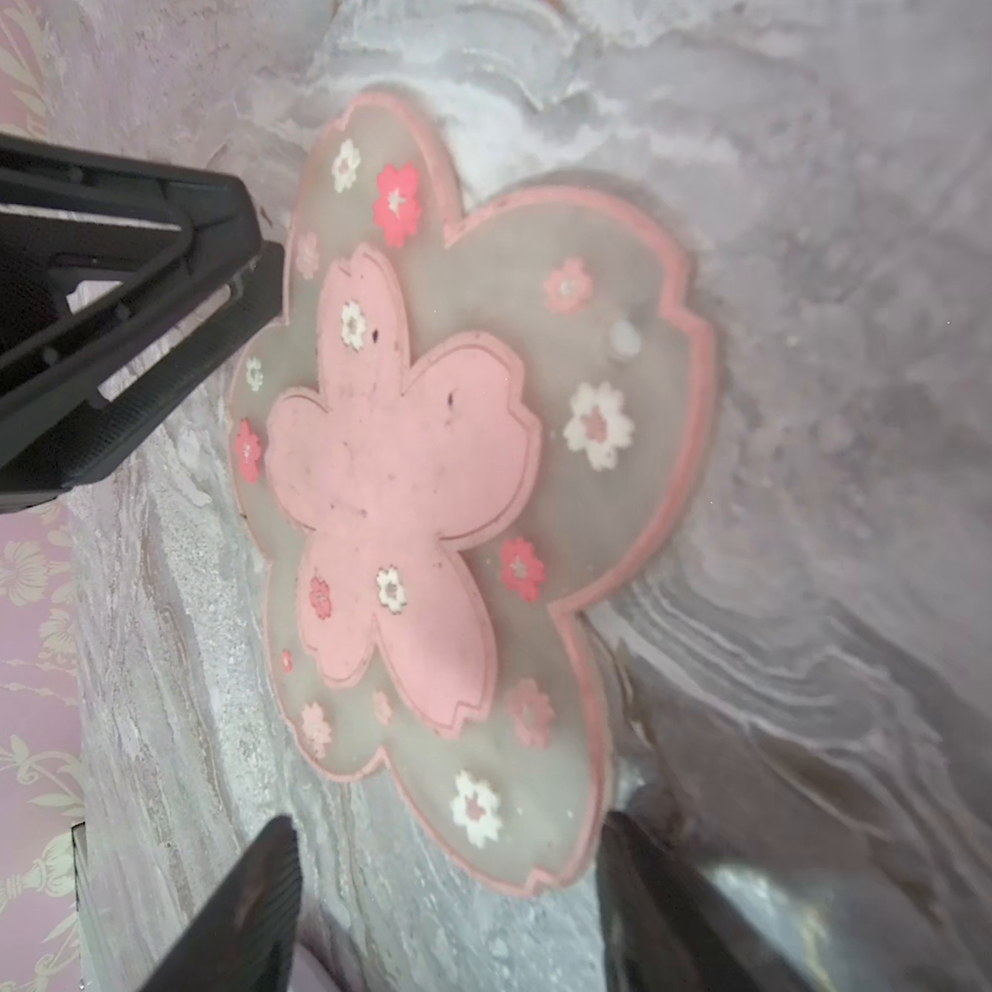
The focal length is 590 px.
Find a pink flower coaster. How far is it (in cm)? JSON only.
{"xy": [471, 399], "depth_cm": 11.0}
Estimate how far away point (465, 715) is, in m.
0.121
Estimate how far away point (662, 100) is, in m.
0.080
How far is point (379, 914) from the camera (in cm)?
15.5
